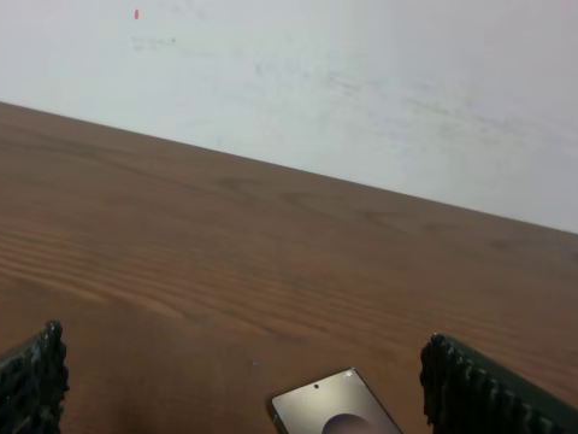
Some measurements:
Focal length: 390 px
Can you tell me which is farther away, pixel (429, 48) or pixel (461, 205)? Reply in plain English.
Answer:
It would be pixel (461, 205).
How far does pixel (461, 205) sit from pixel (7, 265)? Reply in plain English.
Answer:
~64.0 centimetres
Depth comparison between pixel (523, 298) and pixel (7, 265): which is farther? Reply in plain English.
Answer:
Pixel (523, 298) is farther.
